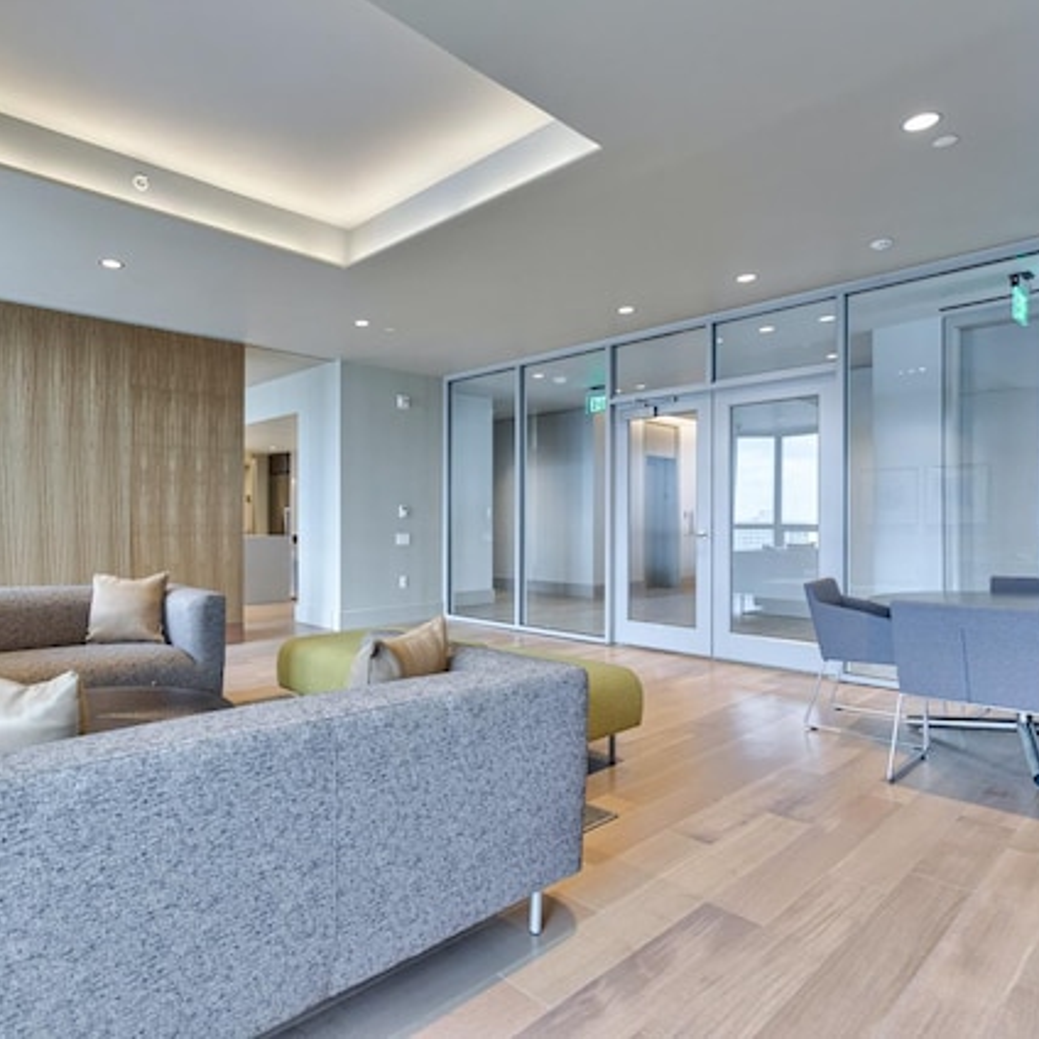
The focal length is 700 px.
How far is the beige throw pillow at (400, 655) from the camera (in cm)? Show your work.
Edge pixels: (351, 664), (450, 642)
Actual size ≈ 29.0 cm
Size in pixels = sqrt((450 - 351)^2 + (664 - 642)^2) = 101 px
Depth = focal length * actual size / size in pixels = 700 * 29.0 / 101 = 201.0 cm
